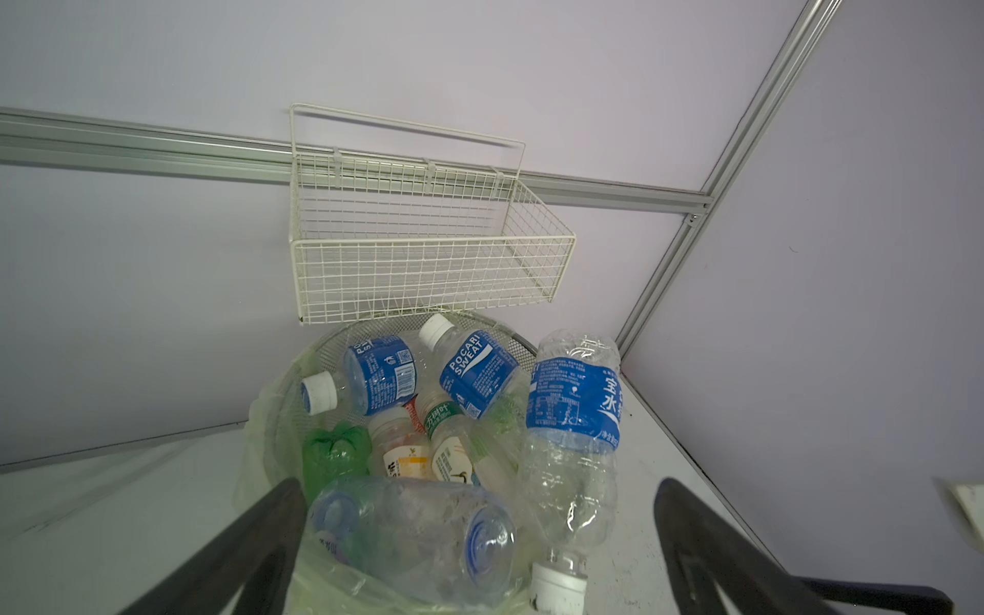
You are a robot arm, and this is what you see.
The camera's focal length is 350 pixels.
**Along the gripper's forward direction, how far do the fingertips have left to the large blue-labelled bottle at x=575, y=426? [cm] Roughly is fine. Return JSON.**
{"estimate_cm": 11}

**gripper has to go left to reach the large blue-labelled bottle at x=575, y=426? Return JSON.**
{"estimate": false}

